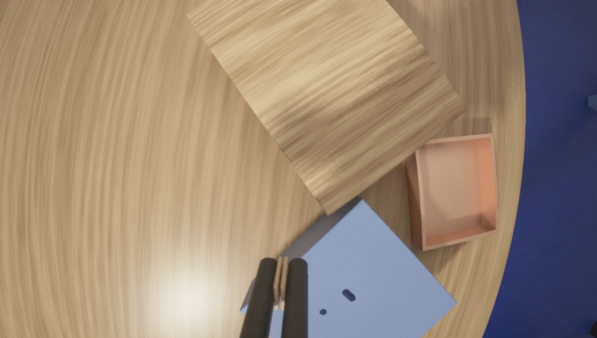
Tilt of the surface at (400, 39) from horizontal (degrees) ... 0 degrees
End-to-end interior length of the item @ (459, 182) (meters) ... 0.071 metres
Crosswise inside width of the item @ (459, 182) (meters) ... 0.063 metres
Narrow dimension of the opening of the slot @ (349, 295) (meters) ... 0.005 metres
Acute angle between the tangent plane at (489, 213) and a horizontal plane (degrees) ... 90 degrees
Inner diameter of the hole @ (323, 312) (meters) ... 0.004 metres
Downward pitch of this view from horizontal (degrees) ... 90 degrees
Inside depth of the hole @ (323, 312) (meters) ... 0.004 metres
